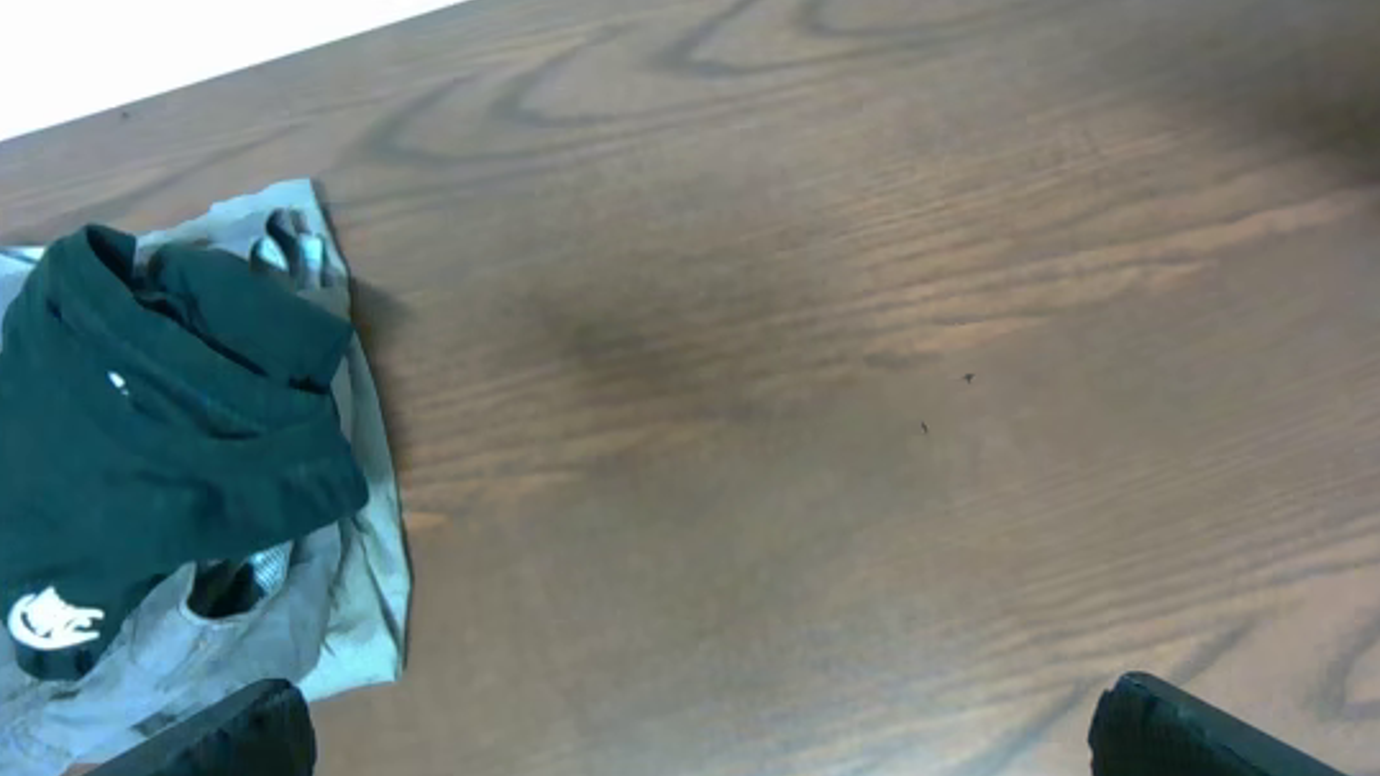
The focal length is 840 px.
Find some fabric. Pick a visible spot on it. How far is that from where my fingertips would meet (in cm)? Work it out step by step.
Where the fingertips would meet: pixel (697, 720), depth ≈ 9.5 cm
Fabric: pixel (139, 449), depth ≈ 35.5 cm
Forward = object depth - fingertip depth = 35.5 - 9.5 = 26.0 cm
Right of the fingertips ≈ -24.3 cm
Down from the fingertips ≈ -2.4 cm
Straight-line distance = √(forward² + right² + down²) = √(26.0² + (-24.3)² + (-2.4)²) = 35.7 cm
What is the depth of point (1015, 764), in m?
0.387
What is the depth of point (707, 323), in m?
0.471
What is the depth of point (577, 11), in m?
0.553
